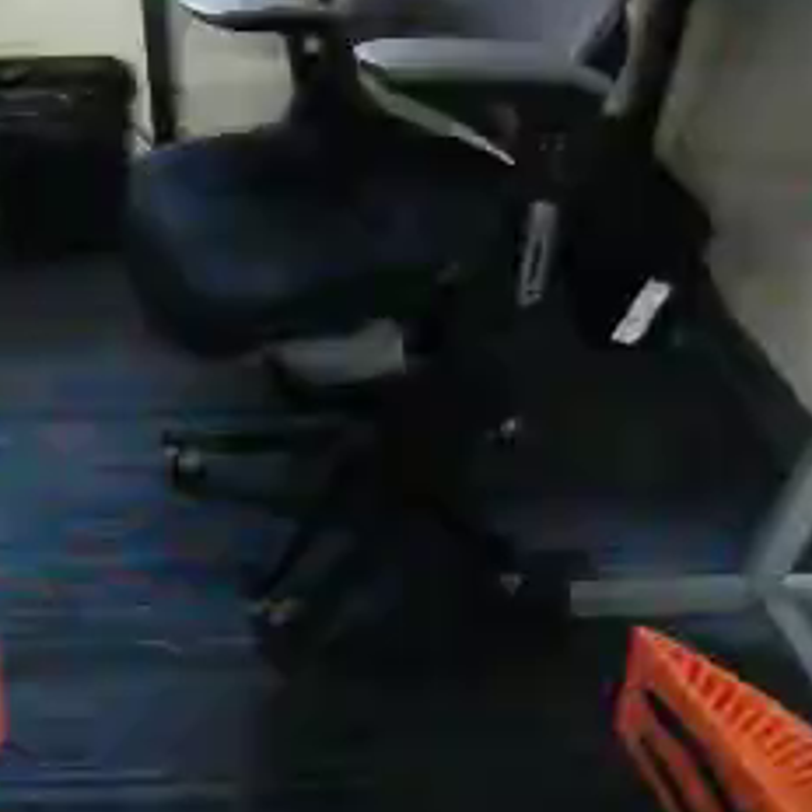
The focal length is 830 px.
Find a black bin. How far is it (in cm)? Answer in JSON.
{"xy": [47, 117], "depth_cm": 178.6}
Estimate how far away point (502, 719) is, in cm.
108.4
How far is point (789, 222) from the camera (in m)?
1.488
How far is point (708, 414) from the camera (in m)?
1.577
